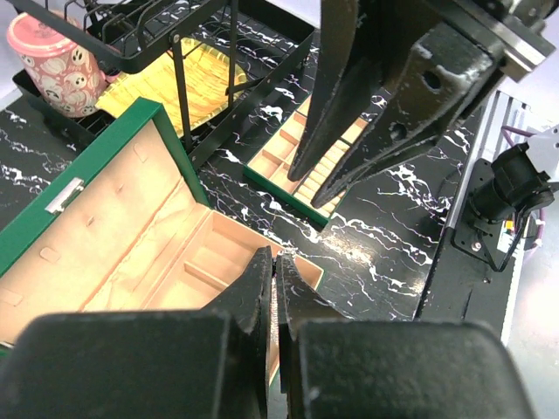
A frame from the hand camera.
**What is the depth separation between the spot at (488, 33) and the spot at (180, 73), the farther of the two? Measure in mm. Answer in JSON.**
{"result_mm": 247}

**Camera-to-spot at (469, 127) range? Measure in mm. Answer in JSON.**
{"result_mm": 666}

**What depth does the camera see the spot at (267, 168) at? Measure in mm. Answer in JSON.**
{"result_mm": 550}

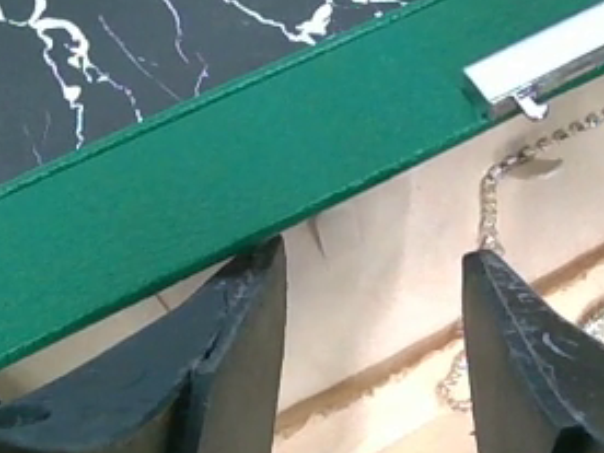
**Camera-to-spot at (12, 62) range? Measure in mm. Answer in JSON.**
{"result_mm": 389}

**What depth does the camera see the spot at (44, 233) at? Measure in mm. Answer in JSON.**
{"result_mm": 129}

